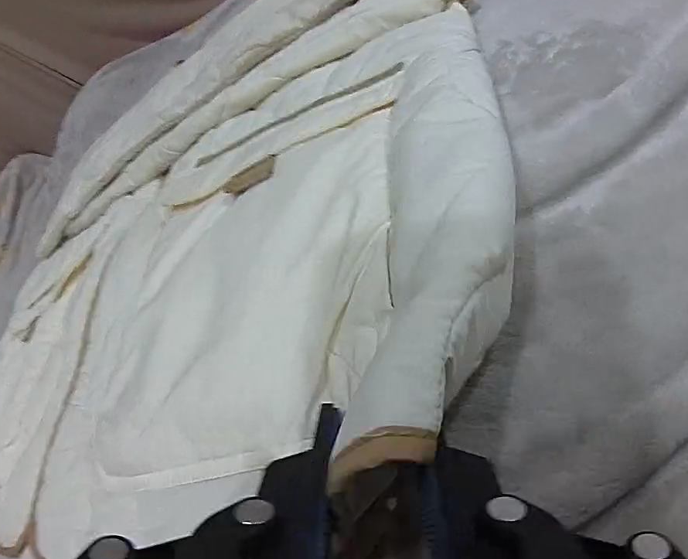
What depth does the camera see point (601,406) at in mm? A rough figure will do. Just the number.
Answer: 111
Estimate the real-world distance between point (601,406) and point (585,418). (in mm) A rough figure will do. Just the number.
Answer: 5
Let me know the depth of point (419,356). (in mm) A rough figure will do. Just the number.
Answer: 103
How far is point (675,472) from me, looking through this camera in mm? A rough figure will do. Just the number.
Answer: 90
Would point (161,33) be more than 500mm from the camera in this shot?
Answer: Yes.
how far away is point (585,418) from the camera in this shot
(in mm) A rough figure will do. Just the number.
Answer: 111
